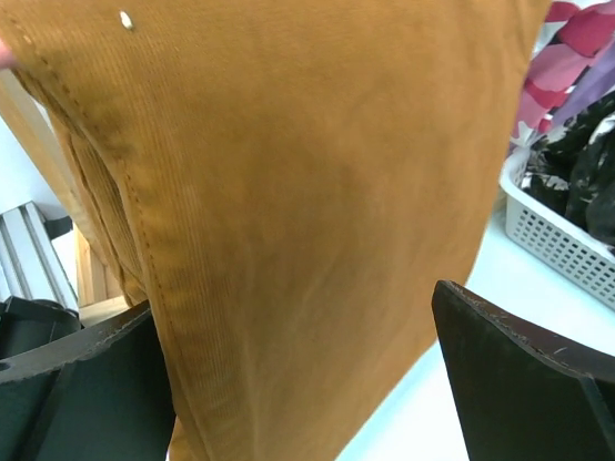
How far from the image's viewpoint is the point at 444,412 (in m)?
0.42

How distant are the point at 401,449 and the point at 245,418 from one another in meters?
0.33

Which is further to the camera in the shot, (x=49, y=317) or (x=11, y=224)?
(x=11, y=224)

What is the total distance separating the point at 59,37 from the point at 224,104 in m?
0.04

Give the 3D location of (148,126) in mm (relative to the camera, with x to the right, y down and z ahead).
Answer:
(-33, -21, 90)

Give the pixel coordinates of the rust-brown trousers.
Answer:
(292, 171)

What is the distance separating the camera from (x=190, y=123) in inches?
3.79

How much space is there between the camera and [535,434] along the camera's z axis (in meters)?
0.08

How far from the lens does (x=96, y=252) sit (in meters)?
0.51

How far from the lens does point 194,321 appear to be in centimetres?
10.7

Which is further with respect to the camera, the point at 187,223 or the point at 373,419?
the point at 373,419

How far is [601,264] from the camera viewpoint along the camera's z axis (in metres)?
0.45

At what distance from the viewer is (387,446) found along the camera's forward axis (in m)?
0.41

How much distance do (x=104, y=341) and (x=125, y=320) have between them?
0.01 metres

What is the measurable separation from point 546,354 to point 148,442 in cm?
9.5

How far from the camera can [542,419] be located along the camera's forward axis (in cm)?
7.7

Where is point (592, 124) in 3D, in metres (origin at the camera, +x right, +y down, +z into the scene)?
(0.301, -0.112, 0.448)

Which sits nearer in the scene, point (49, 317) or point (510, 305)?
point (49, 317)
